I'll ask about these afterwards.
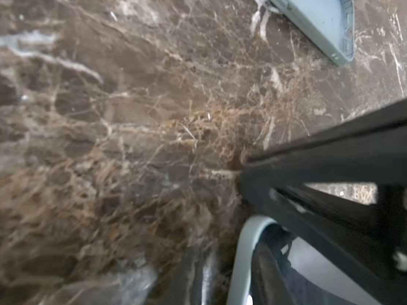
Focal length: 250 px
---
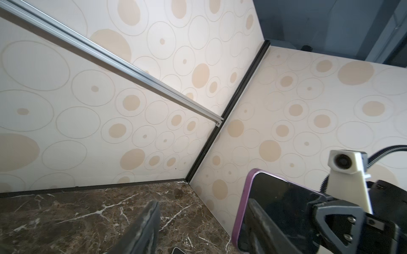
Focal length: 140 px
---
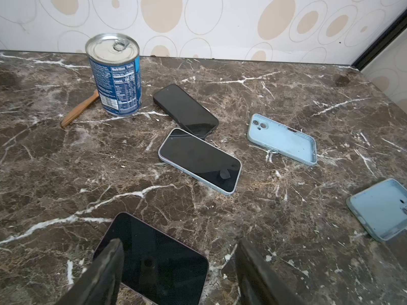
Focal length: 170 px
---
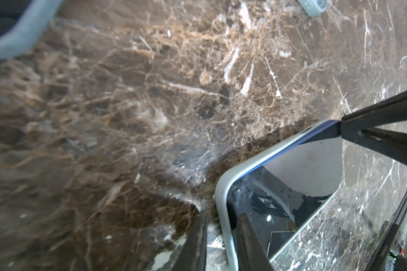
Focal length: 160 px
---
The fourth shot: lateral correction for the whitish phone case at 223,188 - Right: 2 mm.
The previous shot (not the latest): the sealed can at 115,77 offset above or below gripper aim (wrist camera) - Up: 65 mm.
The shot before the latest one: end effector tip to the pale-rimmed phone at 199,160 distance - 228 mm.
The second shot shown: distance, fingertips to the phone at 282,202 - 103 mm.
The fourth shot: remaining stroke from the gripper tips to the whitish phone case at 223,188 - 10 mm.
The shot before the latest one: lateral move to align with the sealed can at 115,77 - Left: 100 mm.
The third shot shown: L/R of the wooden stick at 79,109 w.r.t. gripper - Left.
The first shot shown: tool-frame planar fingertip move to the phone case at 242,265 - Right: 8 mm and down: 9 mm.
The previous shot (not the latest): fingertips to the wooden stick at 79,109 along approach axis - 284 mm.
